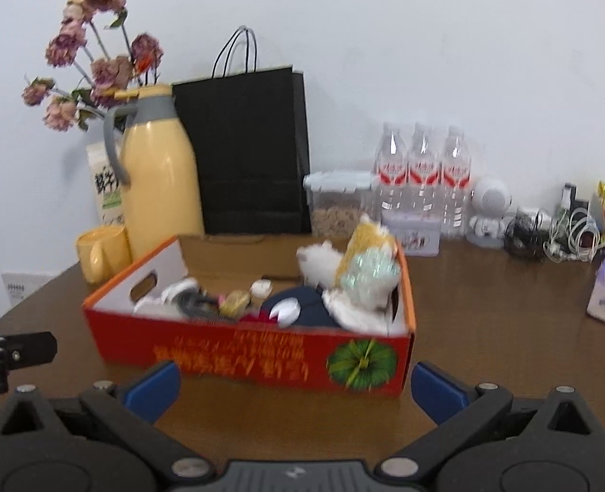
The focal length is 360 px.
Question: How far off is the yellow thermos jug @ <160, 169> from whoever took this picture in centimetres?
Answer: 52.5 cm

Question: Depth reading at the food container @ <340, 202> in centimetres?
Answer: 60.5 cm

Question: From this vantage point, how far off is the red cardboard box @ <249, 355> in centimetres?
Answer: 29.7 cm

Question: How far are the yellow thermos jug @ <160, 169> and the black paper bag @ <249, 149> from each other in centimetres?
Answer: 17.0 cm

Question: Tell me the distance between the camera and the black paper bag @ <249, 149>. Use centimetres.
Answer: 62.6 cm

